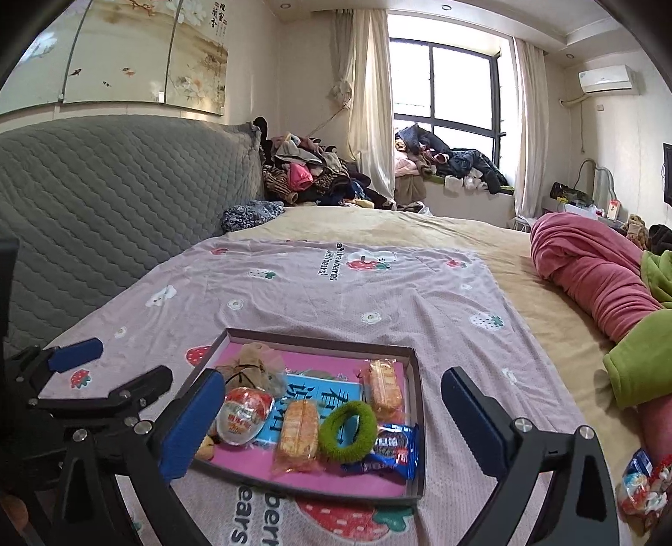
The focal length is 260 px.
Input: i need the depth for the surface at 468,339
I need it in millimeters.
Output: 409 millimeters, roughly.
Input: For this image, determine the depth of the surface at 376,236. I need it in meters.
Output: Somewhere near 1.021 meters.
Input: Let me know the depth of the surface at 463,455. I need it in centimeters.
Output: 22.0 centimeters or so.
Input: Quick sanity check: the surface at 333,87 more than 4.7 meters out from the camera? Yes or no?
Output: No.
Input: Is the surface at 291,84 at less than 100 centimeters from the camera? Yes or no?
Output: No.
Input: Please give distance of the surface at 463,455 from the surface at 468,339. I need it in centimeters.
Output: Approximately 22.7 centimeters.
